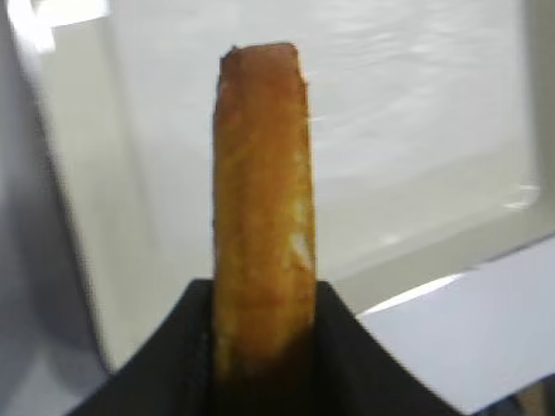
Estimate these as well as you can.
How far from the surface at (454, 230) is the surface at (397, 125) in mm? 66
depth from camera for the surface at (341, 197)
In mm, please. 302
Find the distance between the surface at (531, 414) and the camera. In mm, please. 372
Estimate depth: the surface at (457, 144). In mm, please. 321
